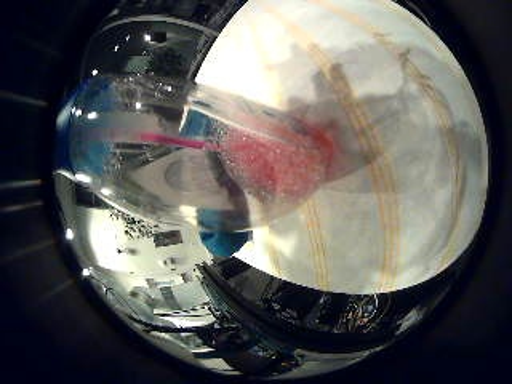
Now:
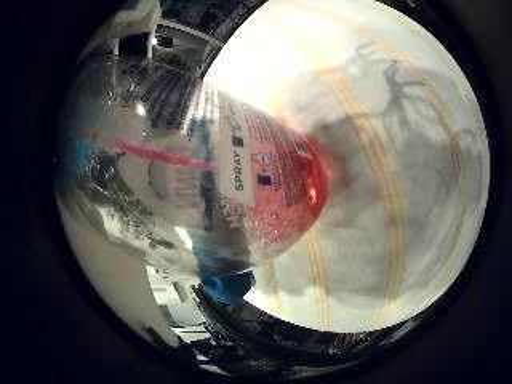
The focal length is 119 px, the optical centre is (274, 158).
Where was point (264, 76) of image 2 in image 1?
[257, 52]
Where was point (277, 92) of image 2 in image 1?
[267, 62]
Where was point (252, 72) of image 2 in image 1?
[247, 52]
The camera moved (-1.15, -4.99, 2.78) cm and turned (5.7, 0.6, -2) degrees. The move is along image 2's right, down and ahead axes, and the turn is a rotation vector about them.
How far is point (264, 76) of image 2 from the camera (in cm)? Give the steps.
In image 1: (257, 52)
Lens distortion: too large to triangulate
Depth by eye ≈ 16.5 cm
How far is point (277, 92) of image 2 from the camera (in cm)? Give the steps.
In image 1: (267, 62)
Lens distortion: too large to triangulate
Depth by eye ≈ 14.0 cm
